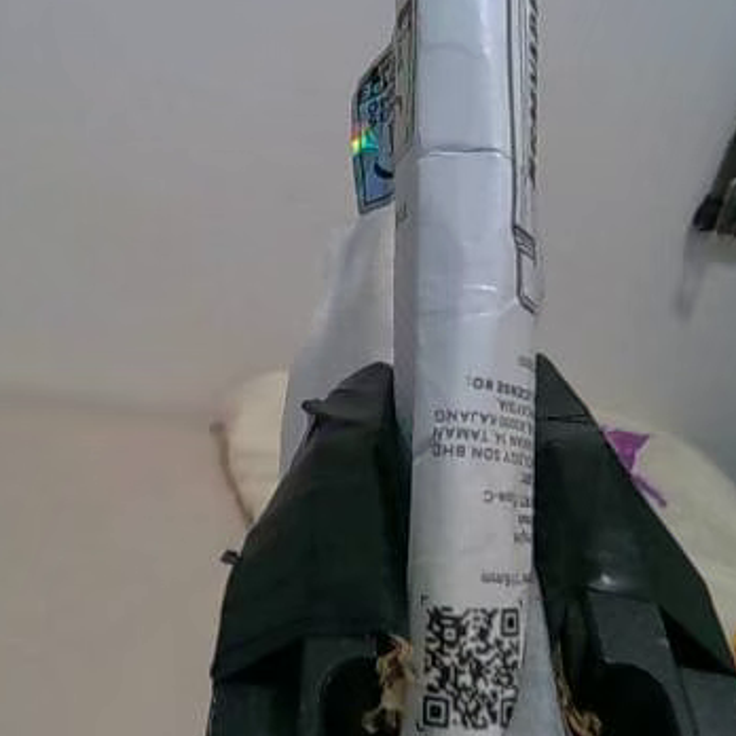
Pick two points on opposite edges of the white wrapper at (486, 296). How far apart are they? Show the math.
Physical size ≈ 1.3 cm
Edge pixels: (396, 296), (538, 296)
Size in the image = 538 − 396 = 142 px
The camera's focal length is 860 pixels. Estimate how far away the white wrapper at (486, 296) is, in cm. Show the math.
Depth = focal length × physical size / size in the image = 860 × 1.3 / 142 = 7.9 cm
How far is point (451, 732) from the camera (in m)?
0.068
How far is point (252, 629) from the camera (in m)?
0.065
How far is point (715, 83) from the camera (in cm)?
99.6
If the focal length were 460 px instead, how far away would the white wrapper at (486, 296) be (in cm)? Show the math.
Depth = focal length × physical size / size in the image = 460 × 1.3 / 142 = 4.2 cm
